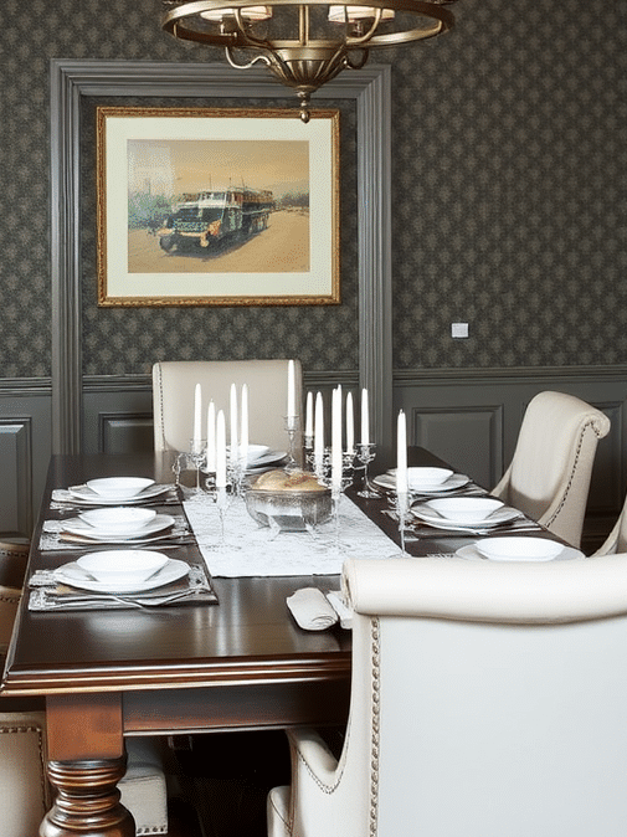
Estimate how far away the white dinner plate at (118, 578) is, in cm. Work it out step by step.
Edges: (54, 573), (189, 573)
True span ≈ 25.0 cm
Span in pixels = 189 - 54 = 135 px
Focal length ≈ 1410 px
Depth = focal length × true span / span in pixels = 1410 × 25.0 / 135 = 261.1 cm
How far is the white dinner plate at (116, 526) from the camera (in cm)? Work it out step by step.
Edges: (58, 524), (174, 524)
True span ≈ 25.0 cm
Span in pixels = 174 - 58 = 116 px
Depth = focal length × true span / span in pixels = 1410 × 25.0 / 116 = 303.9 cm
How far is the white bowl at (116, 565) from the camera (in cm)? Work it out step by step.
Edges: (75, 561), (169, 561)
True span ≈ 17.8 cm
Span in pixels = 169 - 75 = 94 px
Depth = focal length × true span / span in pixels = 1410 × 17.8 / 94 = 267.0 cm
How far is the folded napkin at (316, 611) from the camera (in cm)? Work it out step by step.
Edges: (288, 609), (350, 609)
True span ≈ 10.6 cm
Span in pixels = 350 - 288 = 62 px
Depth = focal length × true span / span in pixels = 1410 × 10.6 / 62 = 241.1 cm
